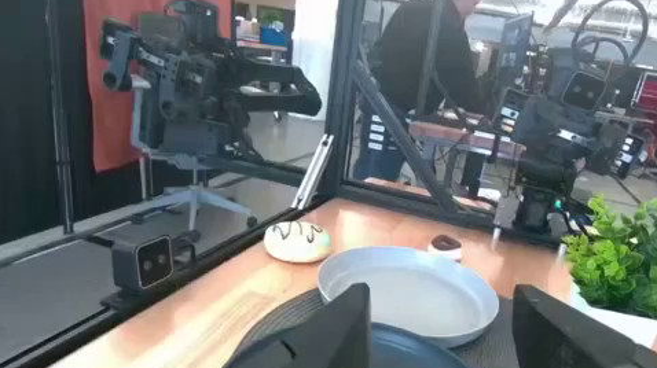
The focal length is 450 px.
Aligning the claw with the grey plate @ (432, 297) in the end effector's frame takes 3.1 cm to the right and 18.0 cm down.
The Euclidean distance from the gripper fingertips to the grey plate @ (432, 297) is 39.7 cm.
